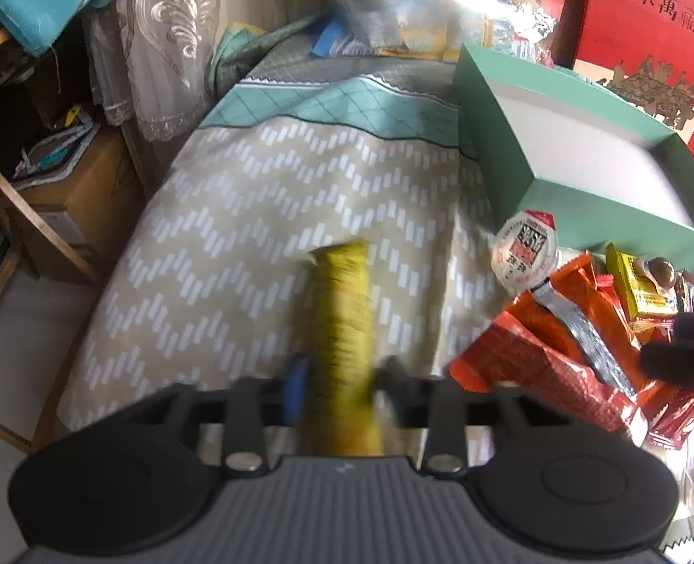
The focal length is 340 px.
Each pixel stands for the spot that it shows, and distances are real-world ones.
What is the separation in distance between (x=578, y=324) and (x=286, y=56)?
432 mm

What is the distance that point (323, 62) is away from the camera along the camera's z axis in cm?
36.3

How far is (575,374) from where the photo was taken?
0.463ft

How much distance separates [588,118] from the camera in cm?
33.5

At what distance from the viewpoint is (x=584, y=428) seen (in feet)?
0.20

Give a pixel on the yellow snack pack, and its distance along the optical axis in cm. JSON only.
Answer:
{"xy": [342, 325], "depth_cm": 14.6}

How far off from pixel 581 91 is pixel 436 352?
396 millimetres

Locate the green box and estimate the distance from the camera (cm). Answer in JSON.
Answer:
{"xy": [584, 215], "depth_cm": 19.0}

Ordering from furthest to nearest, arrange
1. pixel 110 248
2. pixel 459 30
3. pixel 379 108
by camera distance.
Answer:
1. pixel 110 248
2. pixel 459 30
3. pixel 379 108

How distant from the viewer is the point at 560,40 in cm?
38.1

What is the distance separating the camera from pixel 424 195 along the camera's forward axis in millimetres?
239

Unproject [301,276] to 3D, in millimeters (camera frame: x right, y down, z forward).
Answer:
(-26, -3, 200)

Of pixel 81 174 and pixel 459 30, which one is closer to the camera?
pixel 459 30

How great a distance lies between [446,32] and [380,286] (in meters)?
0.38

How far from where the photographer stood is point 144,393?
0.520 feet

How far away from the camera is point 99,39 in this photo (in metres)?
0.35

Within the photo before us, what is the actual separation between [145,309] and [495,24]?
0.51 m

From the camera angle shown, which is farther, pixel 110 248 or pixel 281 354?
pixel 110 248

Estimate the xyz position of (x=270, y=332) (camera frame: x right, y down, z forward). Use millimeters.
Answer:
(-41, 27, 182)
